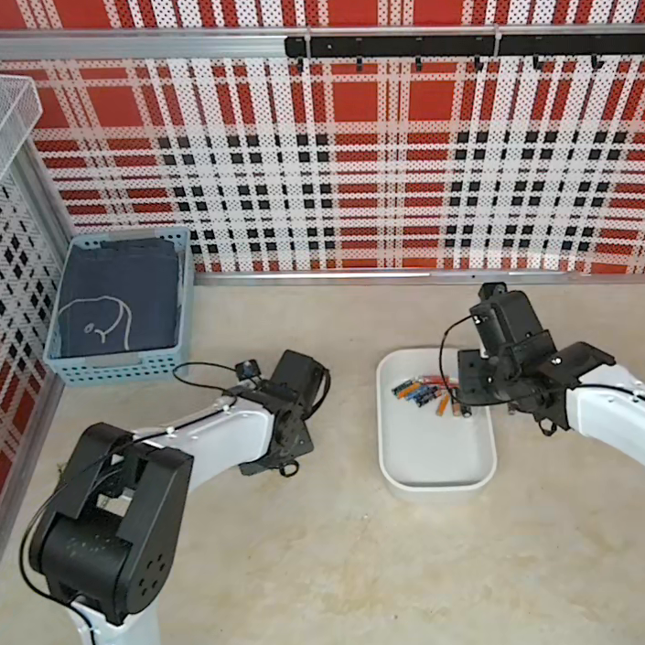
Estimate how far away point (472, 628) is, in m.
0.847
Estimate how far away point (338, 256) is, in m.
1.275
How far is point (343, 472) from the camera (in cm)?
98.8
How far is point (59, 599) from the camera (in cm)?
52.6
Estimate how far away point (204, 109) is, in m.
1.021
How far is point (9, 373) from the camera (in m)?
1.046
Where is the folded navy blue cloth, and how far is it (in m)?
(117, 298), 1.095 m
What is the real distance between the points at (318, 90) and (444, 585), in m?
0.726
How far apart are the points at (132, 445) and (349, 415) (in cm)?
53.1
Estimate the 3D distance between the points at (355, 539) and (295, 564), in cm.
8.7
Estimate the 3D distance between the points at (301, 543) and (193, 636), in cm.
17.5
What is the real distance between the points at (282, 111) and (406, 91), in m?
0.191
